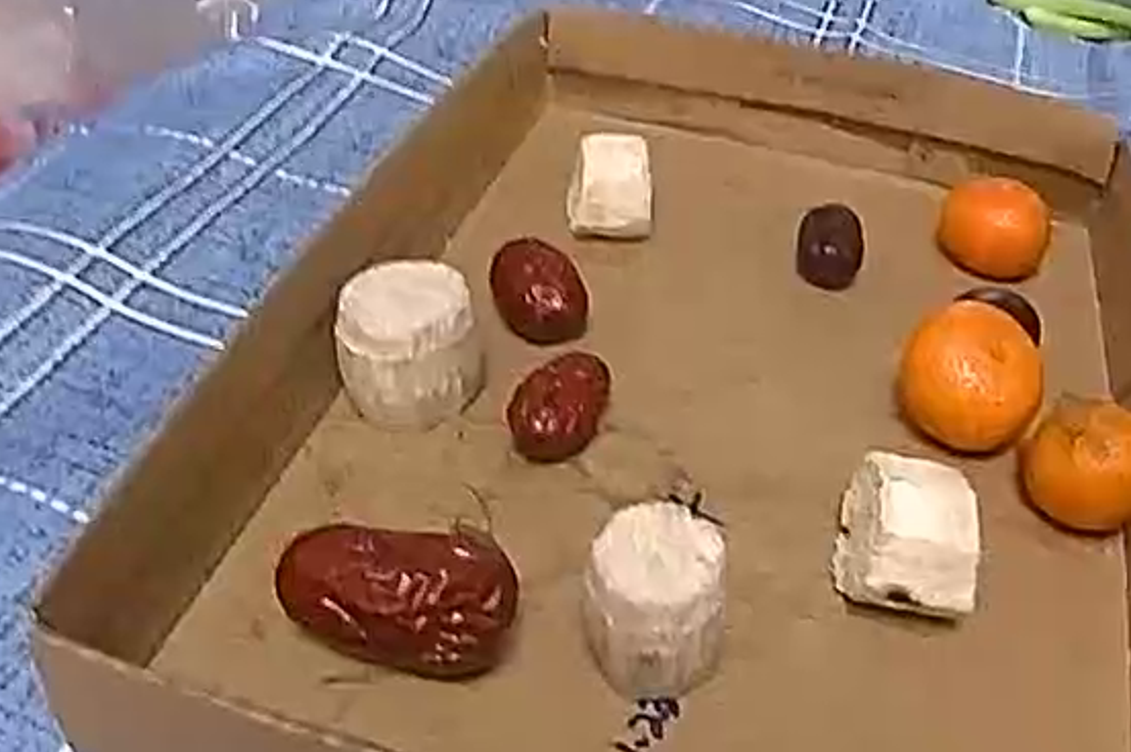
<question>To back away from the wrinkled red date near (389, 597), should the gripper move toward the right or left side of the image?</question>
<answer>Right.</answer>
<question>To reach the wrinkled red date from the image centre, should the gripper move away from or towards the image's right edge?</question>
<answer>Away from.</answer>
